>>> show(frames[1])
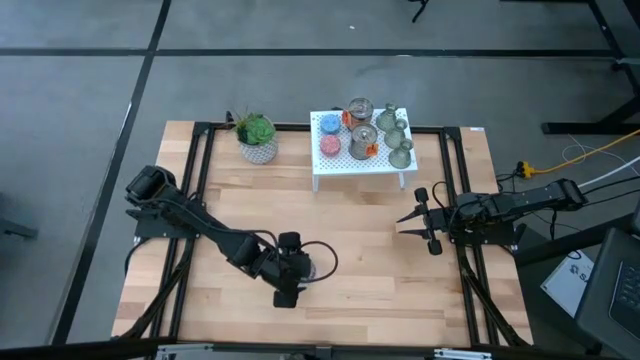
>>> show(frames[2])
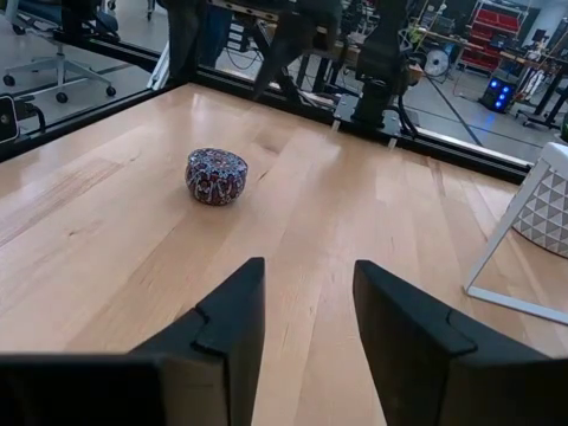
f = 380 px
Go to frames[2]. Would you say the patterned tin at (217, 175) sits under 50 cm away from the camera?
yes
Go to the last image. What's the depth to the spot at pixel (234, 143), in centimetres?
54
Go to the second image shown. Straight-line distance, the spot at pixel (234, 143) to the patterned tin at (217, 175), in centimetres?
18
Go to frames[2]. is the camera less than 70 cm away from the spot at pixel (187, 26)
yes
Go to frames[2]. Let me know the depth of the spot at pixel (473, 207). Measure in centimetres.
55
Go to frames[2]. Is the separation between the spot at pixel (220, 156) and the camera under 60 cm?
yes
